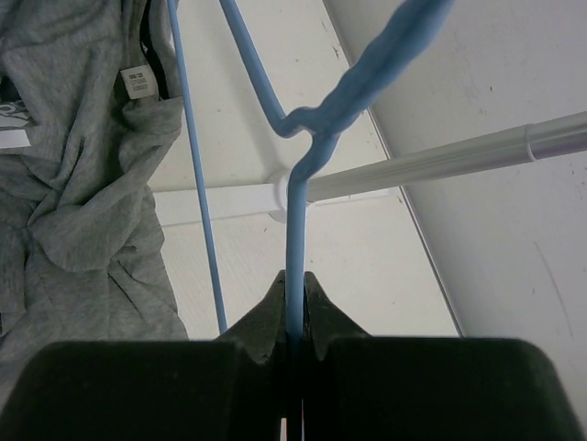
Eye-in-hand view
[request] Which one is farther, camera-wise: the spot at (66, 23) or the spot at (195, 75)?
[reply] The spot at (195, 75)
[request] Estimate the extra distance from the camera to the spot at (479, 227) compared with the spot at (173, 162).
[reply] About 222 millimeters
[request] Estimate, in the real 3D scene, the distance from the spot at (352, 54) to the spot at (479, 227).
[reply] About 330 millimeters
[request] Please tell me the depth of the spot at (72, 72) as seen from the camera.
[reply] About 206 millimeters
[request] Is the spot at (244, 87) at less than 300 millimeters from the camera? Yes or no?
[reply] No
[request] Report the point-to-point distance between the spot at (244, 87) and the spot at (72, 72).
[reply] About 207 millimeters
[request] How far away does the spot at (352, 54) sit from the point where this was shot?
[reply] About 541 millimeters
